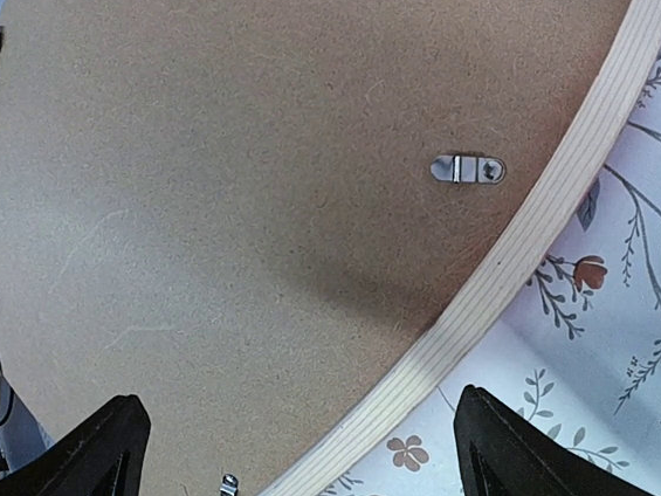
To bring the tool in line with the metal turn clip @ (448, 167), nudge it right.
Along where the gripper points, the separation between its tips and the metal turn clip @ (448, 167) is 6 cm.
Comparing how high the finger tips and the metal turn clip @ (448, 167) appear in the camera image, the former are lower.
